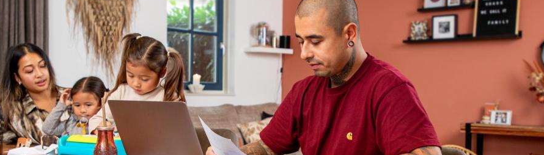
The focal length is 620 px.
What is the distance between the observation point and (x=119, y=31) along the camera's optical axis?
15.2 ft

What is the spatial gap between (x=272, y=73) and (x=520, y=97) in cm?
221

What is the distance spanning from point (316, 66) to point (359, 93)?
14 centimetres

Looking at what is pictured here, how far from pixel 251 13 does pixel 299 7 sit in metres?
4.01

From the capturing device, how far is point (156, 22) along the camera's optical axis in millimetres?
4956

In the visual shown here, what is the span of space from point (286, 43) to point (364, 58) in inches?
164

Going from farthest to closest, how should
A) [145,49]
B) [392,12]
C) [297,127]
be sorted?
[392,12], [145,49], [297,127]

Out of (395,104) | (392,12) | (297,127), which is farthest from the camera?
(392,12)

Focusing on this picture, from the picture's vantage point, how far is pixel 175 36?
17.4 ft

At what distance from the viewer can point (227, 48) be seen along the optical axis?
18.5 ft

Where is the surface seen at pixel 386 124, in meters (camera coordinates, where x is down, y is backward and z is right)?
(0.12, -1.59, 0.29)

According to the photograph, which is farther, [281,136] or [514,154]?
[514,154]

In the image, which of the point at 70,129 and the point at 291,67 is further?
the point at 291,67

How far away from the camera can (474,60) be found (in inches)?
201

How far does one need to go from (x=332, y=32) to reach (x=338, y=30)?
17 mm

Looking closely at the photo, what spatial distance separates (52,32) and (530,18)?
3.58m

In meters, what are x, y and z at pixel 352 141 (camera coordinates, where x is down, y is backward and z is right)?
(0.18, -1.73, 0.22)

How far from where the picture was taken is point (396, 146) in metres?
1.55

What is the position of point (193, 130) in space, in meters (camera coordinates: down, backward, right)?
(0.10, -1.22, -0.16)

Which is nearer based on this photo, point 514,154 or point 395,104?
point 395,104

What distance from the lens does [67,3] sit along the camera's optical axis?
14.4 feet

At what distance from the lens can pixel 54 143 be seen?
2080 mm

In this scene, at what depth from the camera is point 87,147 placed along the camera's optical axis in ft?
5.99
